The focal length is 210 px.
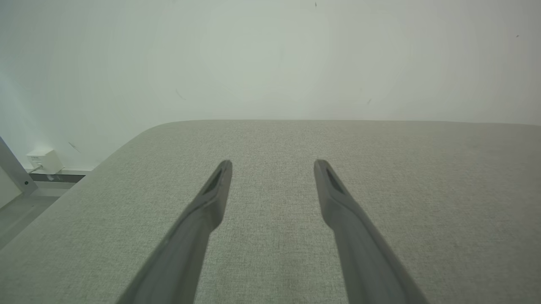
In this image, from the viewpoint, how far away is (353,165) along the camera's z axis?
304mm

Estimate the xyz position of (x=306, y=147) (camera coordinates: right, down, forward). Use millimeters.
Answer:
(59, -23, 349)

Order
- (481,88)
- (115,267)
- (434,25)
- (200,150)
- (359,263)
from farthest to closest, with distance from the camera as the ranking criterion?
(481,88), (434,25), (200,150), (115,267), (359,263)

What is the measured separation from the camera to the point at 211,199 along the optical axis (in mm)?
82

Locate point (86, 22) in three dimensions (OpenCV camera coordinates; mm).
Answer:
(-513, -387, 536)

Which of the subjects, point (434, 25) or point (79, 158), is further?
point (79, 158)

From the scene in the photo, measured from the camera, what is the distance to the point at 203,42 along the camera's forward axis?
0.563 meters

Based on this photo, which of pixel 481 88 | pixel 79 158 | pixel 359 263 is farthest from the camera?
pixel 79 158

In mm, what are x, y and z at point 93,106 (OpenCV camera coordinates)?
(-591, -182, 658)

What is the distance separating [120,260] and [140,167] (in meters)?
0.172

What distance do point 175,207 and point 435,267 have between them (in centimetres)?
28.2

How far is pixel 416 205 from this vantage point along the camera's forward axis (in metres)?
0.241

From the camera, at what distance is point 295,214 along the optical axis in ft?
0.771

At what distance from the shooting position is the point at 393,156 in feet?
1.053

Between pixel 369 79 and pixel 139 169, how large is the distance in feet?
2.038

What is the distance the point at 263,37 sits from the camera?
0.555 metres

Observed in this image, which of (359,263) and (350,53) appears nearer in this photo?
(359,263)

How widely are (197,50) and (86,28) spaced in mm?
319

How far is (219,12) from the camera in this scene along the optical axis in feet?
1.731

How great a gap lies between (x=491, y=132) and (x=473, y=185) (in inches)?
10.74

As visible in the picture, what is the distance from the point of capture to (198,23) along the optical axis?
539mm

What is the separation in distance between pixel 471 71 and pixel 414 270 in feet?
2.266

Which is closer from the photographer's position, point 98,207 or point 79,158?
point 98,207
